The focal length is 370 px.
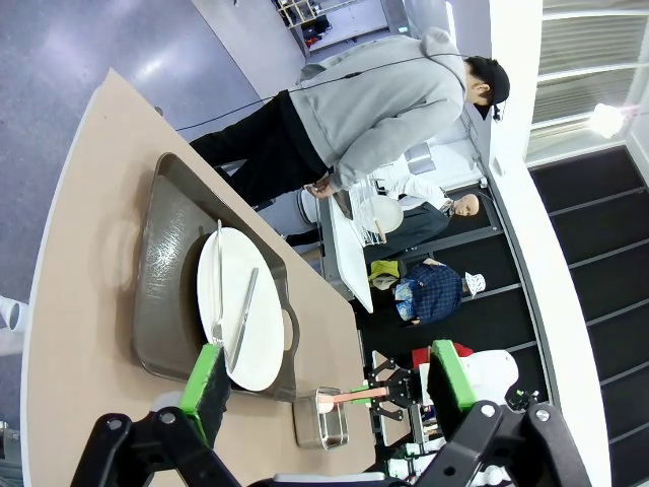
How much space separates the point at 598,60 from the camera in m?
2.535

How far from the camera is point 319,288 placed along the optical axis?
102.8 cm

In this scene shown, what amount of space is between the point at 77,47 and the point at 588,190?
474.4cm

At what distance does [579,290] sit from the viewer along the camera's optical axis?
125.58 inches

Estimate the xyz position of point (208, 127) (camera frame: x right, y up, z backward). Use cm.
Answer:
(-74.0, 77.7, -218.9)

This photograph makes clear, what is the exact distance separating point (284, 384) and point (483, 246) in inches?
149.37

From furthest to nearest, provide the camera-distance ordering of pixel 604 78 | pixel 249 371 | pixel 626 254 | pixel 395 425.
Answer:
pixel 626 254 > pixel 604 78 > pixel 395 425 > pixel 249 371

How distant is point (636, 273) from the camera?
294.1 cm

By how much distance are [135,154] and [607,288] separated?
13.784ft

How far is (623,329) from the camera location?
9.308 ft

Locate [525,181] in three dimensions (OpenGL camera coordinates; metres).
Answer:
(2.373, 0.800, -3.842)

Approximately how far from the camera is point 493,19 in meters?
2.125

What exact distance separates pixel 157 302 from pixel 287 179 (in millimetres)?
911

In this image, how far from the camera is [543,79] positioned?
2.918m

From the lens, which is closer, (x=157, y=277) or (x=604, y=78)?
(x=157, y=277)

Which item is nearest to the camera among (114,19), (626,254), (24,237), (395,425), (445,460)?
(445,460)

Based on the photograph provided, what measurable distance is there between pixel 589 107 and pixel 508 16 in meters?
1.949

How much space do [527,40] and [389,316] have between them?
305.3 cm

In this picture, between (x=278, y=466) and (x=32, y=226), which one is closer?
(x=278, y=466)

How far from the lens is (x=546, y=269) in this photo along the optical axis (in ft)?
11.256

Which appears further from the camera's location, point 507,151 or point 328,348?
point 507,151

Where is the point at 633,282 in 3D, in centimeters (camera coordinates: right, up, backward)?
(330.4, -35.7, -292.9)

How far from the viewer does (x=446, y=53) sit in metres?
1.073
